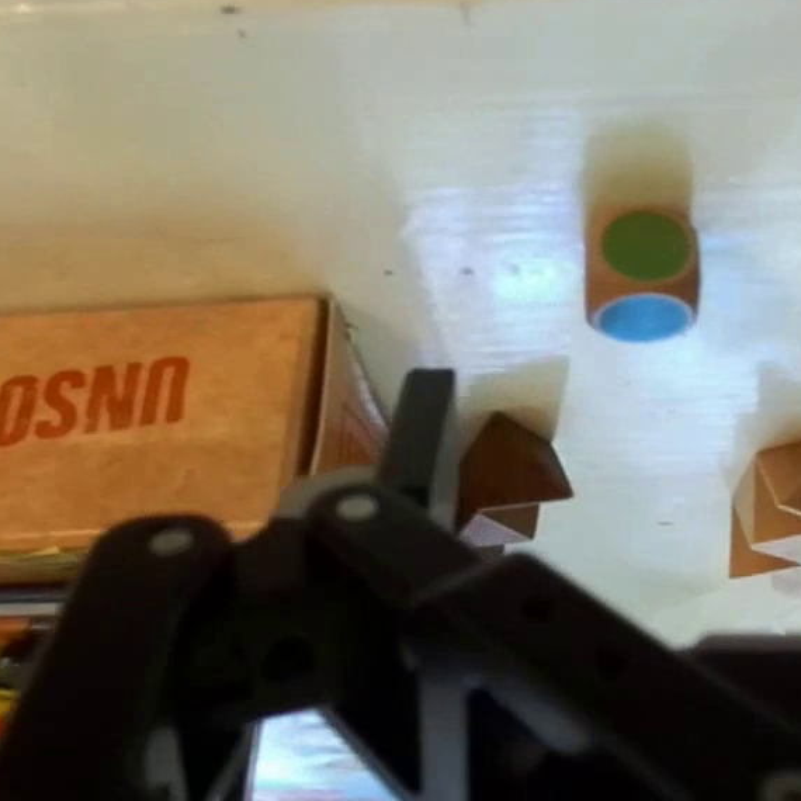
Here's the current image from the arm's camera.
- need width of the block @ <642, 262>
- roughly 2.0 centimeters
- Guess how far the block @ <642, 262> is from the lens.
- Looks like 18.2 centimeters.
